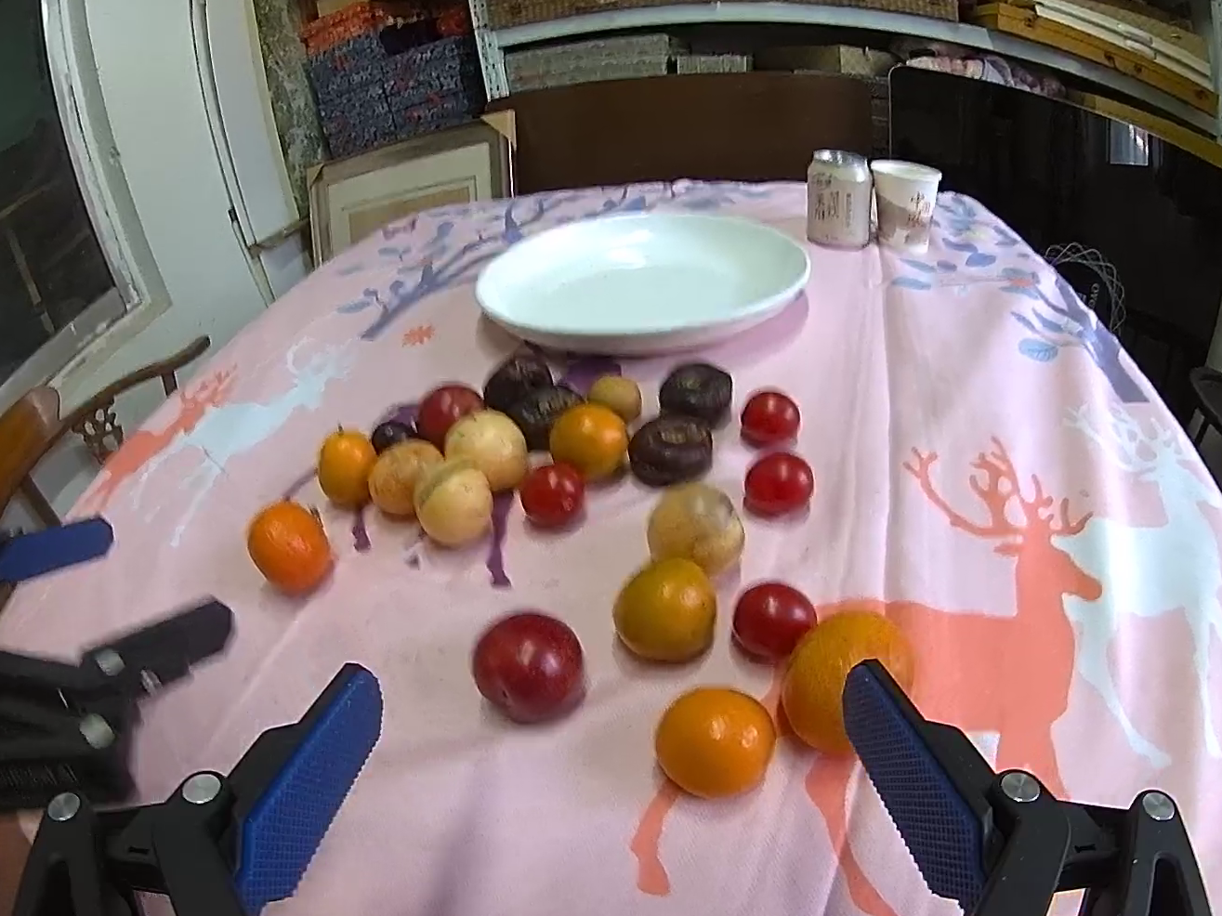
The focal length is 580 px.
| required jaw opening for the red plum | 3.8cm |
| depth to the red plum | 17.9cm |
